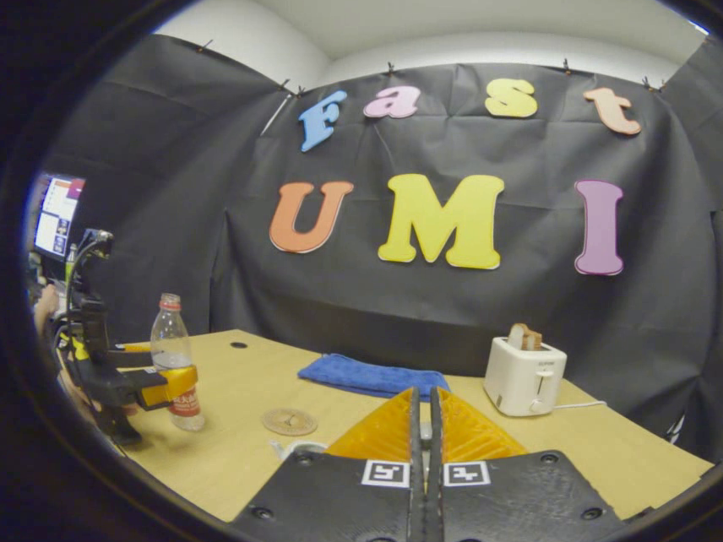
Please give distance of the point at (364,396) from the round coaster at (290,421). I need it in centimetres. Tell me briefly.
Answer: That's roughly 20.9cm.
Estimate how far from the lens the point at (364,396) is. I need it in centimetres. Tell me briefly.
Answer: Roughly 55.1cm.
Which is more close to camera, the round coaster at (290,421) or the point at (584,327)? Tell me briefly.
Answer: The round coaster at (290,421).
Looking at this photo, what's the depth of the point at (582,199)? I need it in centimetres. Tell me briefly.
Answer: It's about 52.5cm away.
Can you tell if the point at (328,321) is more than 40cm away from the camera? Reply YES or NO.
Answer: YES
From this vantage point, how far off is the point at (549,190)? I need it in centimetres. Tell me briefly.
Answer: Around 59.1cm.
